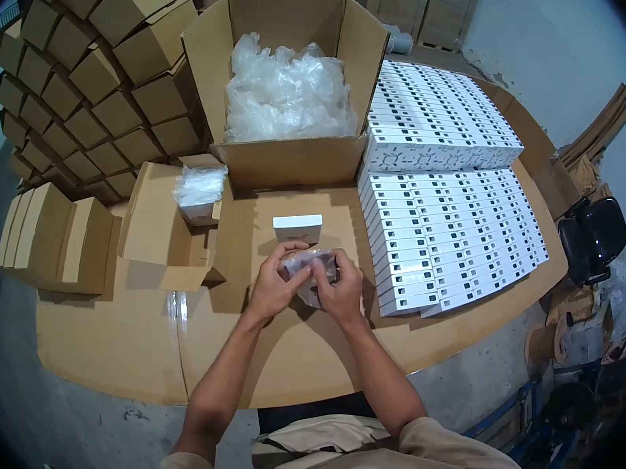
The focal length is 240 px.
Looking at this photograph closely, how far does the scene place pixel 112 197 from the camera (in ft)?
1.379

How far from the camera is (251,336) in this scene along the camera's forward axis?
0.344 meters

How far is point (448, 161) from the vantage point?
0.477m

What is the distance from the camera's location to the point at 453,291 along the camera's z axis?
0.382 metres

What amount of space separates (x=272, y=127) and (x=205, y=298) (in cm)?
36.3

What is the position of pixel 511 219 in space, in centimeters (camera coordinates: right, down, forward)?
(50.5, -2.7, 45.7)

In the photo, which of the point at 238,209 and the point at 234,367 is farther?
the point at 238,209

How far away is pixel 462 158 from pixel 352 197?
288 millimetres

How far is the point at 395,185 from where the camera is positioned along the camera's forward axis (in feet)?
1.538

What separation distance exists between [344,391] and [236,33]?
0.783 m

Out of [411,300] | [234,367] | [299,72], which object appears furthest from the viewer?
[299,72]

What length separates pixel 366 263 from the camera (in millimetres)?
481

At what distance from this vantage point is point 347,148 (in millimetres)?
443

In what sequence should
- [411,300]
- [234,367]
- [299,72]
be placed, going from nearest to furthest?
1. [234,367]
2. [411,300]
3. [299,72]

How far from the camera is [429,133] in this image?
428 mm

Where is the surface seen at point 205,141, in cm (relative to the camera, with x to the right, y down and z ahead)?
(-21.0, -17.9, 41.4)

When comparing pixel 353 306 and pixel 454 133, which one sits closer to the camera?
pixel 353 306

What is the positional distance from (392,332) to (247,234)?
35.2cm

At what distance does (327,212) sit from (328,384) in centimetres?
35.1

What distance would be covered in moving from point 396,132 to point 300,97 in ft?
0.716

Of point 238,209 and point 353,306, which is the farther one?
point 238,209

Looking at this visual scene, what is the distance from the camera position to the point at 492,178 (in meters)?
0.506

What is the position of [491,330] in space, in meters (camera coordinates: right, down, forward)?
(0.438, 0.243, 0.438)
